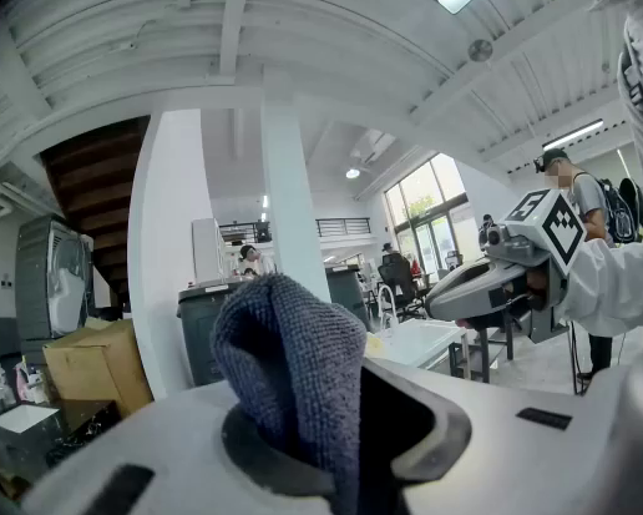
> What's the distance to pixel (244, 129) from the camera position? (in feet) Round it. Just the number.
12
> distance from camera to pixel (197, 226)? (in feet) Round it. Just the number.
6
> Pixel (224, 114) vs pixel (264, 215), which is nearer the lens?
pixel (224, 114)
